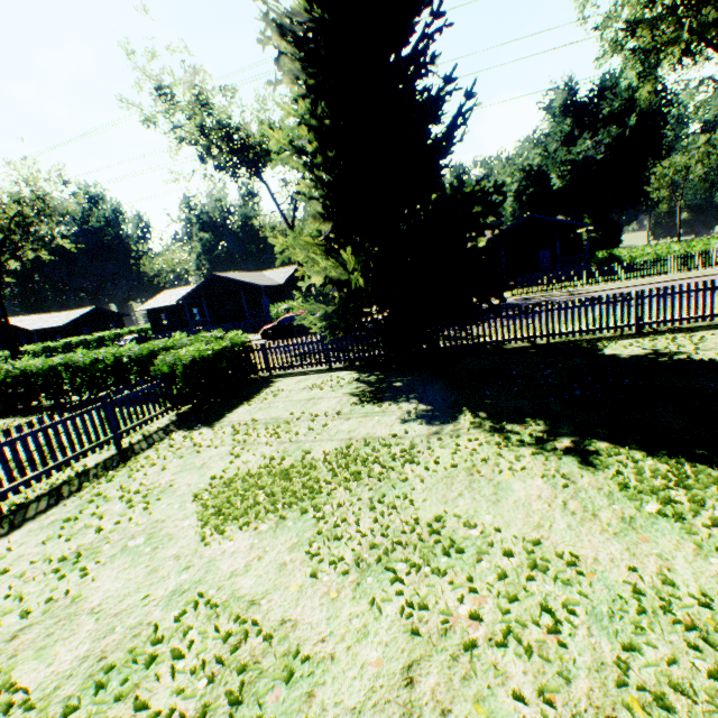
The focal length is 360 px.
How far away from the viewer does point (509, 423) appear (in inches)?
253

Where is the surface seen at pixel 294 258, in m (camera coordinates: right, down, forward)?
(-2.05, -3.19, 11.40)

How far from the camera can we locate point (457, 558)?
3.62 m

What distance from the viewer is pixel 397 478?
527 centimetres

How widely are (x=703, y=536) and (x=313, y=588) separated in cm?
378

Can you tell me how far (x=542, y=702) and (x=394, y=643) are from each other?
107 centimetres

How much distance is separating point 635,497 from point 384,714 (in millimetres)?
3403

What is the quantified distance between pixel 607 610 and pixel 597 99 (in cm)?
5965

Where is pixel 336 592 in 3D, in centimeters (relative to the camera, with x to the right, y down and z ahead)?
(-22, 226, 347)

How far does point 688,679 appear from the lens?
235cm

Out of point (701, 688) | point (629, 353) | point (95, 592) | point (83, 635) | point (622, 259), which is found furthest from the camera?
point (622, 259)

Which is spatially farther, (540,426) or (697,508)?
(540,426)

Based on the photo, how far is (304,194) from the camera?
10586mm

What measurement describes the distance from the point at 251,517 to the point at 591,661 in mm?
3942

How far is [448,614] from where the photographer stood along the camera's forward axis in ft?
10.0

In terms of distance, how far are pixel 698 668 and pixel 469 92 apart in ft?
38.7

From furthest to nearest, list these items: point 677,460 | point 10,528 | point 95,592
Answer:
1. point 10,528
2. point 677,460
3. point 95,592

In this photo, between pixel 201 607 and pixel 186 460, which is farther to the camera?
pixel 186 460

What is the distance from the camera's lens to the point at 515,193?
4975cm

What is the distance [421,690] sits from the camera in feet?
8.35

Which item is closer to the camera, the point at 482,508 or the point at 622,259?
the point at 482,508

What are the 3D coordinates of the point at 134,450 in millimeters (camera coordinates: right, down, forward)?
(-5150, 2093, 8219)

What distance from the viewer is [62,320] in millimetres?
56469
